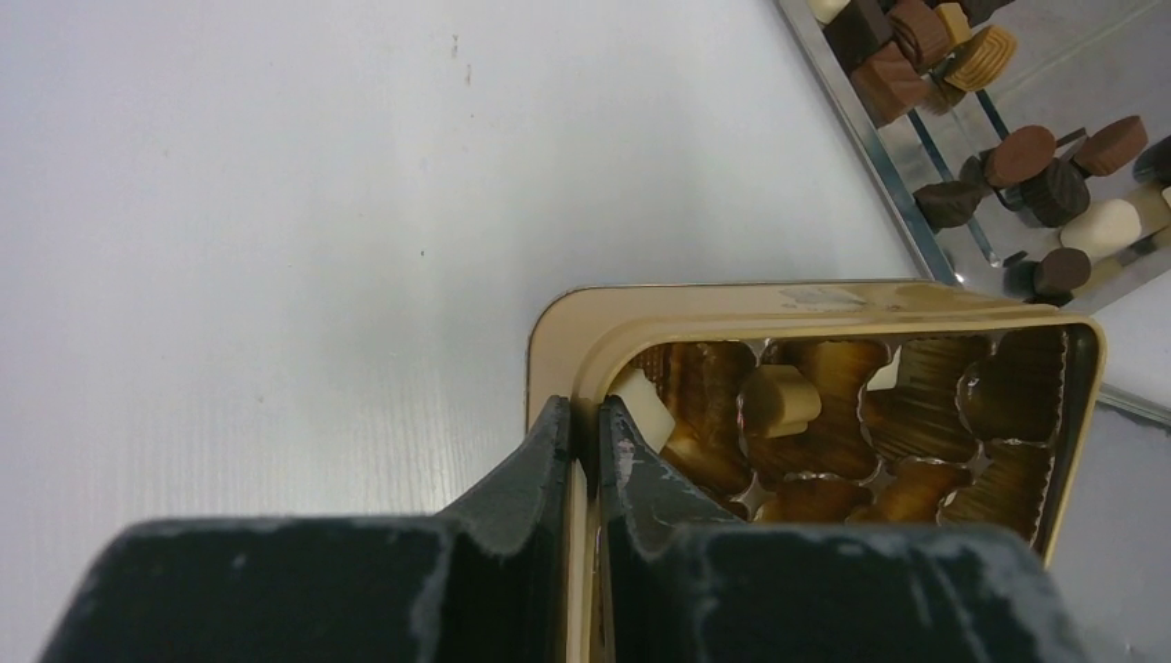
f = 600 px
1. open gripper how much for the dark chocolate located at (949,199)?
3.0 centimetres
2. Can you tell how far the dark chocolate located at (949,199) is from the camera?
29.3 centimetres
